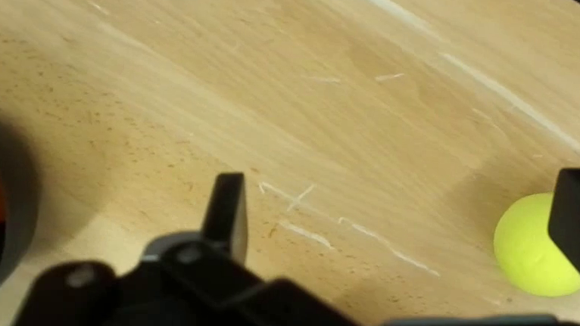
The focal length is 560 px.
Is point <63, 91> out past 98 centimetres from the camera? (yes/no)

no

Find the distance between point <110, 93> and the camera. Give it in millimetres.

415 millimetres

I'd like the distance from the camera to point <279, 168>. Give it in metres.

0.391 metres

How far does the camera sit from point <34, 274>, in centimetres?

45.6 centimetres

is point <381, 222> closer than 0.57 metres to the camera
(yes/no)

yes

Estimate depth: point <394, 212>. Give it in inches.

14.8 inches

